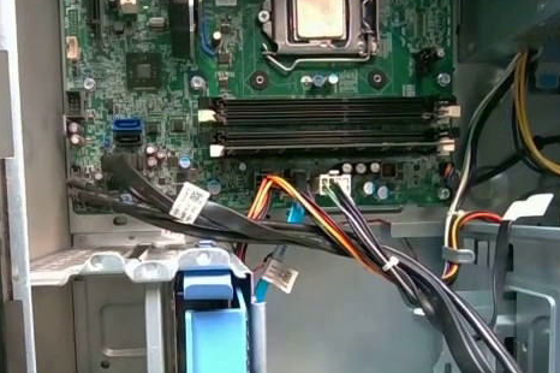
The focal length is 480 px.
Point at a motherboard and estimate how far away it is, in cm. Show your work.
Position in the image: (228, 66)
Edges: (65, 78), (452, 78)
Apparent size = 452 − 65 = 387 px
Actual size ≈ 24.3 cm
Distance = focal length × actual size ÷ apparent size = 480 × 24.3 ÷ 387 = 30.1 cm
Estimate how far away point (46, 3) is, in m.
0.263
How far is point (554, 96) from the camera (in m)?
0.316
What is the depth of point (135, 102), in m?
0.292
